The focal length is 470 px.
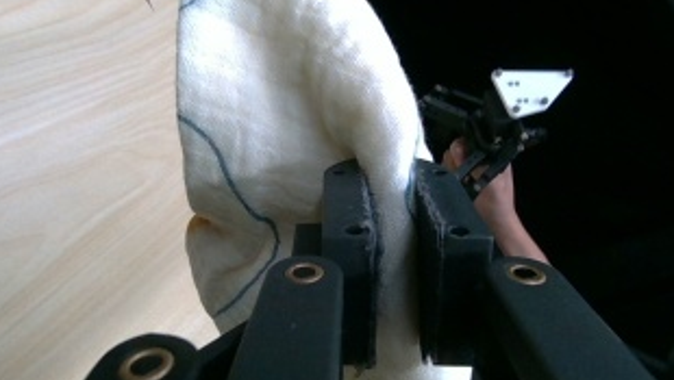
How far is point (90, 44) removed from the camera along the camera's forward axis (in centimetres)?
32.9

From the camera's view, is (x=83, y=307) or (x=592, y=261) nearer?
(x=83, y=307)

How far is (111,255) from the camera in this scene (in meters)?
0.279

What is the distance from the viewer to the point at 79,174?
28.5 cm

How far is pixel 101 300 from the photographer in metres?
0.264

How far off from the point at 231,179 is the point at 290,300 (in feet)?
0.159

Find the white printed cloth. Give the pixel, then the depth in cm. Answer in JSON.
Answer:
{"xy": [283, 114], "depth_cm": 11.0}

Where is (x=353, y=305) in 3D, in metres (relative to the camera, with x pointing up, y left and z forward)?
(-0.019, -0.003, 0.081)

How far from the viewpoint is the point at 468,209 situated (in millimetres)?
83

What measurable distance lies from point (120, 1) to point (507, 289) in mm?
391

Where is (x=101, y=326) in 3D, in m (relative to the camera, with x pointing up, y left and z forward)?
(-0.074, 0.127, 0.259)

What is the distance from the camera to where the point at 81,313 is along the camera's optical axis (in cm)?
25.5

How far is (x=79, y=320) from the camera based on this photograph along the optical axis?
25.3 cm

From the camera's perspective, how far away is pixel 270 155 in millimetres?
109

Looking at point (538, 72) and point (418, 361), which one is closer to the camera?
point (418, 361)

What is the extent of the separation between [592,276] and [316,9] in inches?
61.42

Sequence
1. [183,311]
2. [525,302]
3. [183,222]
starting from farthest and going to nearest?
1. [183,222]
2. [183,311]
3. [525,302]

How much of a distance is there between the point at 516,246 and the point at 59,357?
445 millimetres
